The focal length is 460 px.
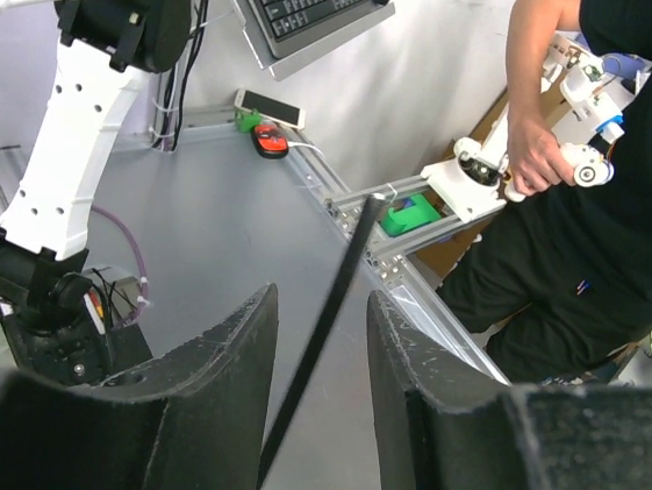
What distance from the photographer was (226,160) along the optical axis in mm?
824

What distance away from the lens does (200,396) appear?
0.07m

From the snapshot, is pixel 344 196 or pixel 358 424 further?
pixel 344 196

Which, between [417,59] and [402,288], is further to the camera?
[417,59]

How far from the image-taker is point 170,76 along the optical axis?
0.69 metres

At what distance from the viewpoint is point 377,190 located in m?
0.89

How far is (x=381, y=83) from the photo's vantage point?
123.3 centimetres

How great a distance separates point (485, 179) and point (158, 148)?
2.060 ft

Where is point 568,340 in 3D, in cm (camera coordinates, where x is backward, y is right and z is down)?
(-91.2, 49.8, 19.5)

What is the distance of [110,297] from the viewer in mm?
583

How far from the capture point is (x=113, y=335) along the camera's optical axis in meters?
0.55

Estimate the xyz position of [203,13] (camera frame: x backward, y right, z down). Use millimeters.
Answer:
(-650, -174, -331)

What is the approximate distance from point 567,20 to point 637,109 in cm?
20.7

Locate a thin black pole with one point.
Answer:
(359,229)

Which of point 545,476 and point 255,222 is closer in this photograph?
point 545,476

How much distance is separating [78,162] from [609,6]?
0.85 m

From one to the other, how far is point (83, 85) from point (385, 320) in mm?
384

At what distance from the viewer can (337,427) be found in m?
0.58
